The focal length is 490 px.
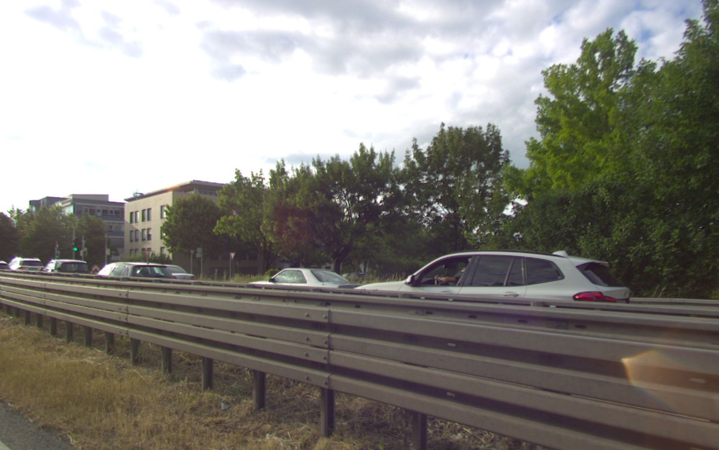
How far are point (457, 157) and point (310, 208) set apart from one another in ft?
34.9

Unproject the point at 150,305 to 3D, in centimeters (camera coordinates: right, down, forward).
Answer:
(-269, 101, 610)

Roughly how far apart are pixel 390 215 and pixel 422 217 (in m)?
2.23

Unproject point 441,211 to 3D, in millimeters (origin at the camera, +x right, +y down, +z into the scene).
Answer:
(5755, -923, 34547)

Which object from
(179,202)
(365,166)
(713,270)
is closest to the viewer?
(713,270)

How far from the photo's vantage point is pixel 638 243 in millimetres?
17527

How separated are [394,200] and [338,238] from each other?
4767mm

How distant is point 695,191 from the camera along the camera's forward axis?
55.0 ft

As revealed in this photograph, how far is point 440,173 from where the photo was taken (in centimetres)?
3309

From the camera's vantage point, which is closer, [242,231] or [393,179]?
[393,179]

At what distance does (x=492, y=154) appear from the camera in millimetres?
34501

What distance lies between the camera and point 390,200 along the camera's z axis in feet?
113

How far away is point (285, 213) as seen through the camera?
34.4m

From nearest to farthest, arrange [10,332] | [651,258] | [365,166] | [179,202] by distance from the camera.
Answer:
[10,332]
[651,258]
[365,166]
[179,202]

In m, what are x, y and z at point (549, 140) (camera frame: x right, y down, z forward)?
(8.84, -3.79, 23.32)

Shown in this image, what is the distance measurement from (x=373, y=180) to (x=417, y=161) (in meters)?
3.28

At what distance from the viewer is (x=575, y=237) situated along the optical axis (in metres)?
19.5

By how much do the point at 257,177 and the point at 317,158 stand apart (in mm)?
14755

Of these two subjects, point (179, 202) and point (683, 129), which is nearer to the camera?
point (683, 129)

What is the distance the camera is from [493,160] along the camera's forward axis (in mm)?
35136

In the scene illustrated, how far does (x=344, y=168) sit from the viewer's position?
35.3 m

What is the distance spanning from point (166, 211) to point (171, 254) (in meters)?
6.42

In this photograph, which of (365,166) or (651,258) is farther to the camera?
(365,166)
